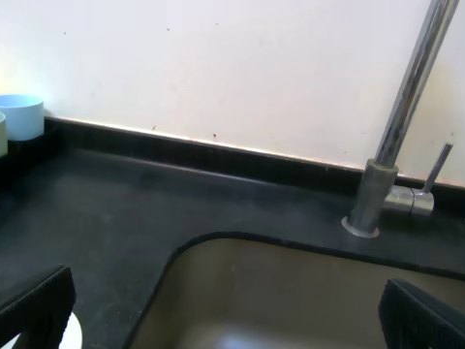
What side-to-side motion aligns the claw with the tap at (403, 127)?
right by 7.6 in
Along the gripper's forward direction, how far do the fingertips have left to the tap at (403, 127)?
10.8 in
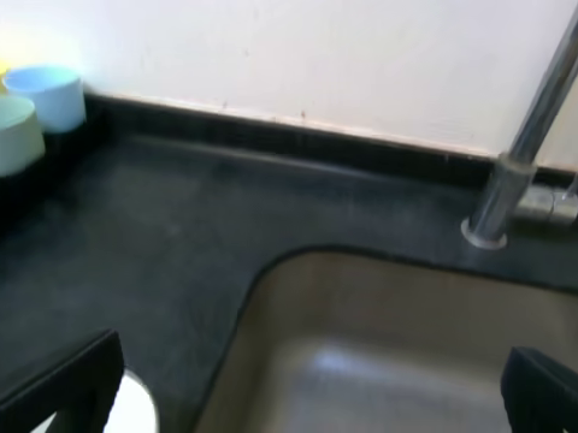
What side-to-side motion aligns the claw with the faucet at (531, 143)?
right by 7.4 in
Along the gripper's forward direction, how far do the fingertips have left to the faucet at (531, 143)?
10.8 in
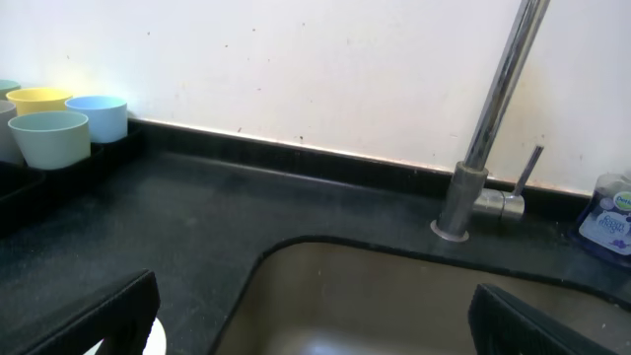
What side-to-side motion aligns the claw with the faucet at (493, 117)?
right by 7.5 in
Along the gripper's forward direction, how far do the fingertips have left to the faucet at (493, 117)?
10.9 in
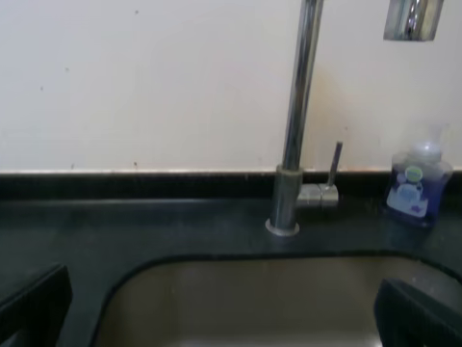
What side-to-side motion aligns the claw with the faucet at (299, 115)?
right by 3.5 in
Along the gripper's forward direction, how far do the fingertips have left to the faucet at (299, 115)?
12.3 in
